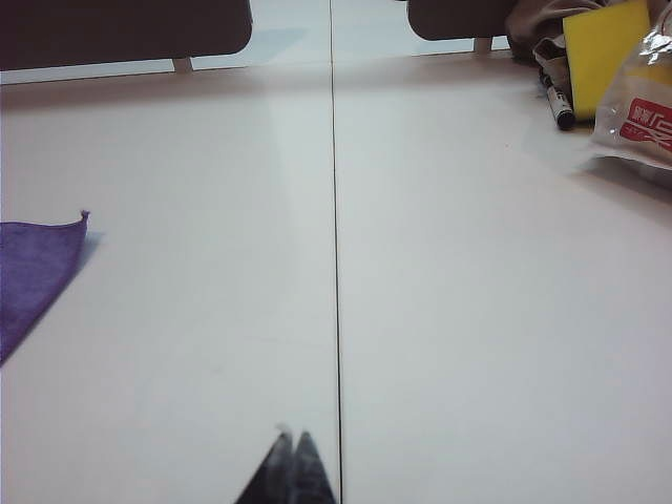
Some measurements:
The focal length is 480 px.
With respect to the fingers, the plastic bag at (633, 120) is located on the right.
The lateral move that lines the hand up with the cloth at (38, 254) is 21 cm to the left.
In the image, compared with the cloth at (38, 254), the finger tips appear lower.
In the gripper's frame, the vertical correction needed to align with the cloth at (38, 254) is 10 cm down.
